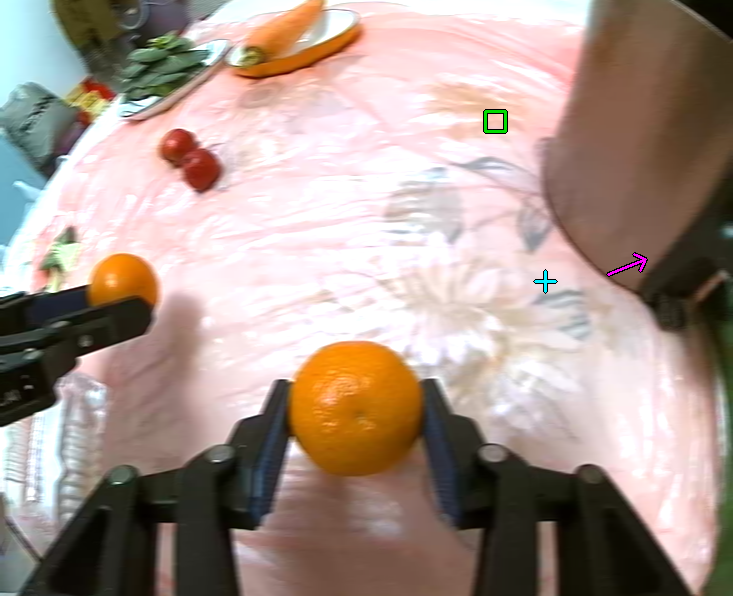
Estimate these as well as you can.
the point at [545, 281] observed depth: 16.4 centimeters
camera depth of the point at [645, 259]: 13.7 centimeters
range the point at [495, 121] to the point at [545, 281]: 13.1 centimeters
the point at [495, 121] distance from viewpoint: 21.6 centimeters
